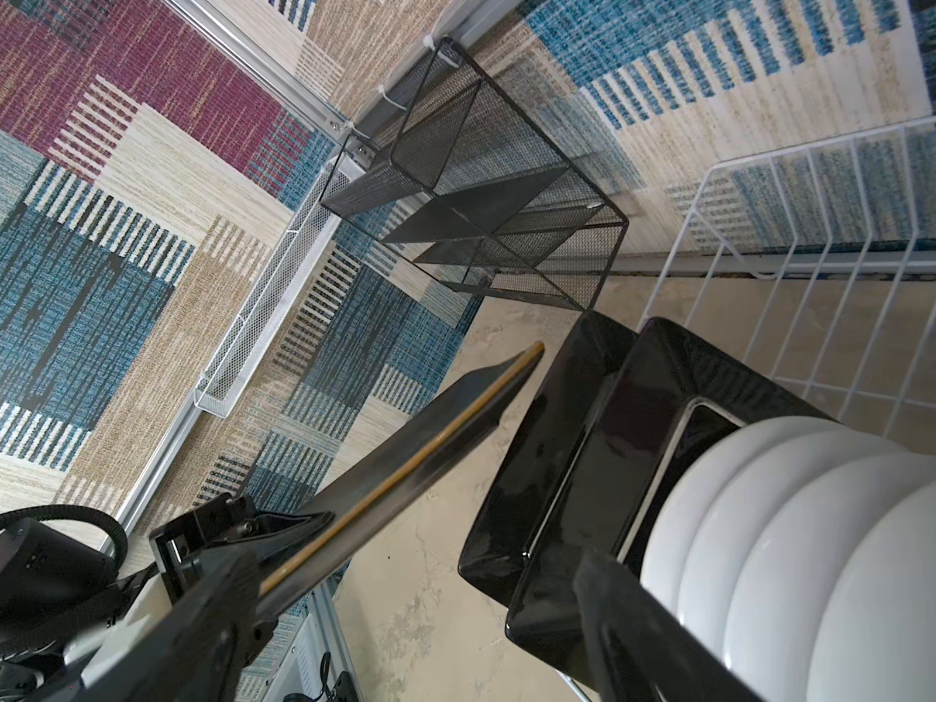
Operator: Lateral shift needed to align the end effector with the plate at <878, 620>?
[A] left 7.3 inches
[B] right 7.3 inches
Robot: B
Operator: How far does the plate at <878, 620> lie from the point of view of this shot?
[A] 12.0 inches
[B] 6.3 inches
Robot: B
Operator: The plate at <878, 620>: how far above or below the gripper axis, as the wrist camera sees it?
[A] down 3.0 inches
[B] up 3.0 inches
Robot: A
